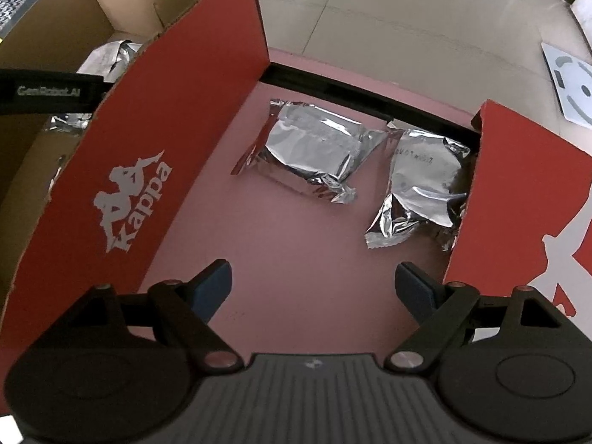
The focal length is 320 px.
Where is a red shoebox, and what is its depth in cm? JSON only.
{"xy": [551, 221], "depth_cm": 17.4}
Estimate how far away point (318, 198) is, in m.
0.23
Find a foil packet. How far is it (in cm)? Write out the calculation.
Pixel: (310, 148)
Endpoints: (295, 189), (326, 109)
Size in pixels = sqrt((326 - 295)^2 + (189 - 109)^2) = 86 px
Real size: about 6.0 cm
Depth = focal length * real size / size in pixels = 320 * 6.0 / 86 = 22.3 cm
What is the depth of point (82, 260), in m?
0.14
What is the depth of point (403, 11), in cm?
66.2
